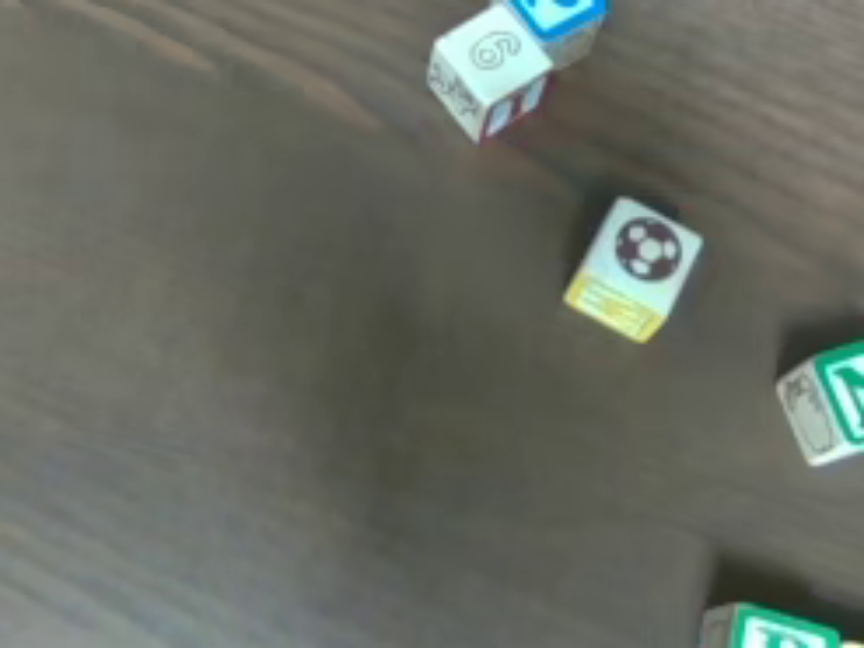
**how wide the pale block at [491, 68] is?
(A) 17 millimeters (B) 55 millimeters (C) 25 millimeters (D) 37 millimeters**
(D) 37 millimeters

